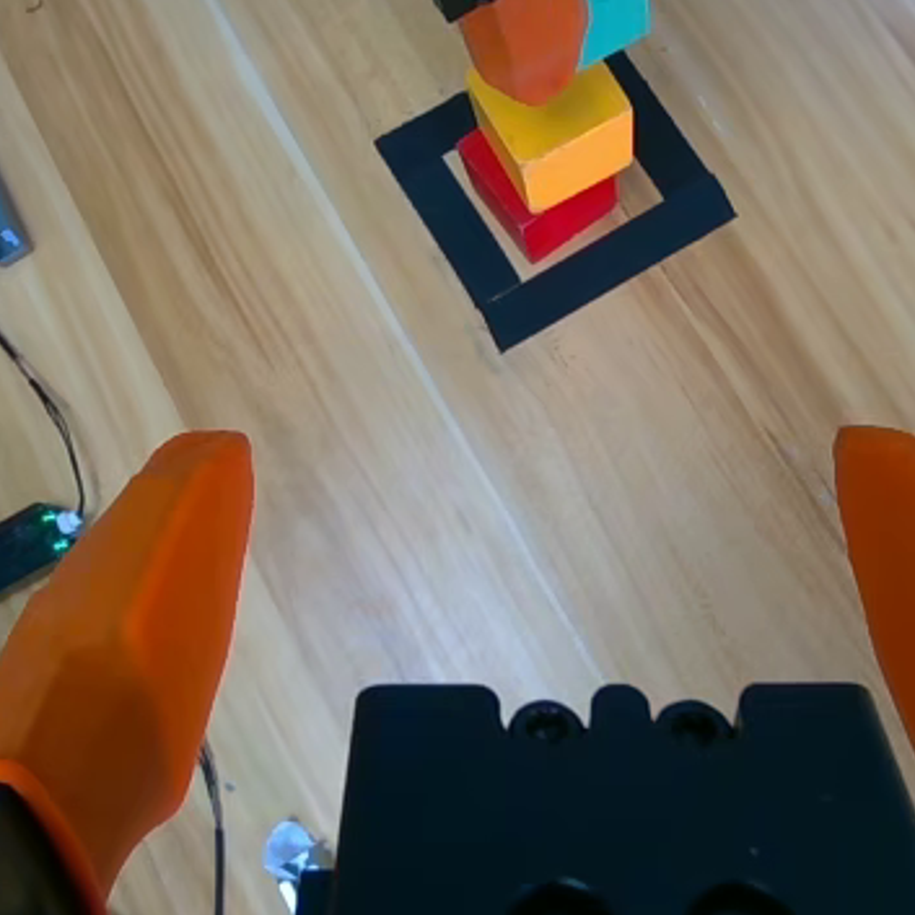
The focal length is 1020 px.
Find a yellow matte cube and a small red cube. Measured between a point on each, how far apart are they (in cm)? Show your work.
Yellow matte cube: at (561, 146), depth: about 30.6 cm
Small red cube: at (537, 231), depth: about 37.2 cm
Difference in the image plane: about 1.5 cm
Depth difference = 37.2 - 30.6 = 6.6 cm
Distance = sqrt(difference in the image plane^2 + depth difference^2) = sqrt(1.5^2 + 6.6^2) = 6.8 cm
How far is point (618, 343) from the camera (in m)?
0.377
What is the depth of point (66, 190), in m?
0.416
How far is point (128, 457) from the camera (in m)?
0.392
